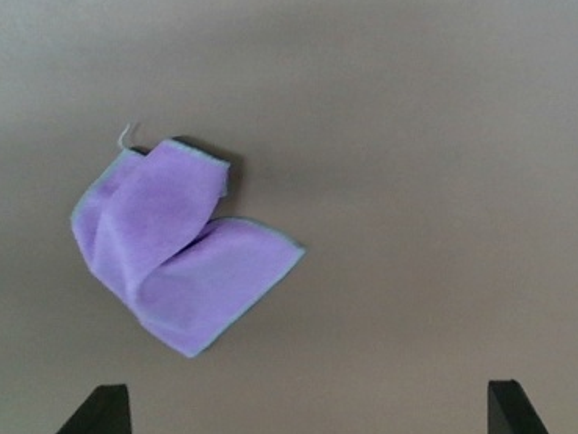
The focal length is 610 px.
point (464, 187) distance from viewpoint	45 centimeters
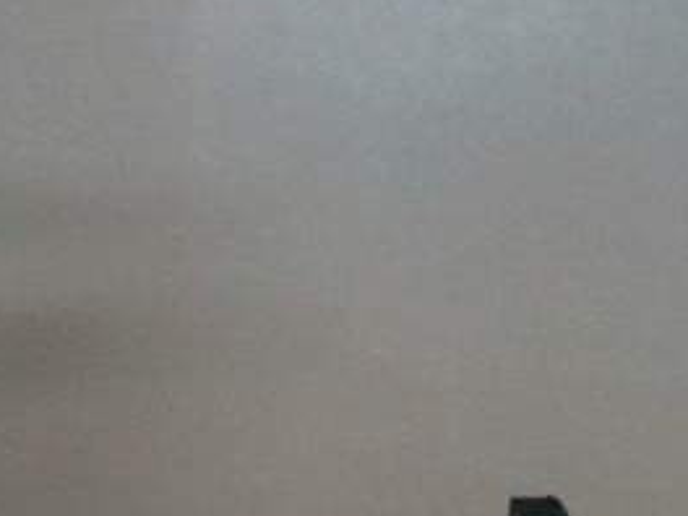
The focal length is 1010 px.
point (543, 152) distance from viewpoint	64 centimeters
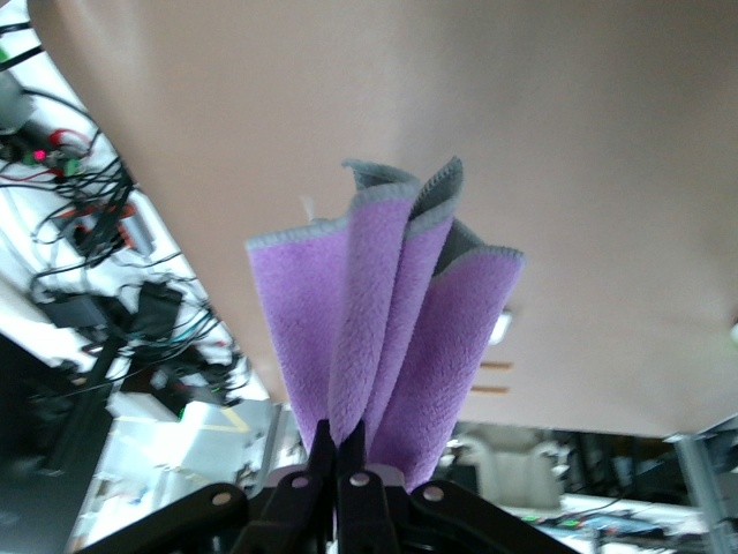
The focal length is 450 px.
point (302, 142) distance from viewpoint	54 centimeters
